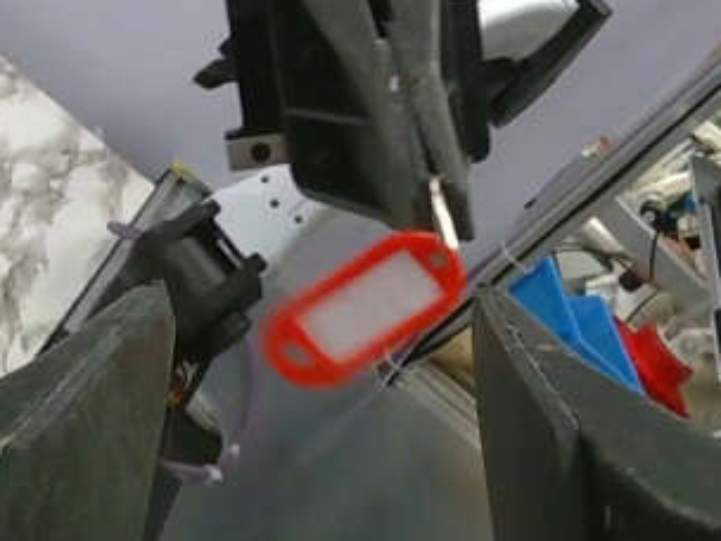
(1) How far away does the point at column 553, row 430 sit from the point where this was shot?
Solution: about 9.2 centimetres
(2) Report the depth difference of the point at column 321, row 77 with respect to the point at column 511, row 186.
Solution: about -64.8 centimetres
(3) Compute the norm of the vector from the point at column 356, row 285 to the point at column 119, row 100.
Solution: about 75.1 centimetres
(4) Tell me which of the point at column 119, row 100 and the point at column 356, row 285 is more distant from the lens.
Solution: the point at column 119, row 100
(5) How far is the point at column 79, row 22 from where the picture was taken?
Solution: about 85.7 centimetres
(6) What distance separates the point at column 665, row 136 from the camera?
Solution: about 82.9 centimetres
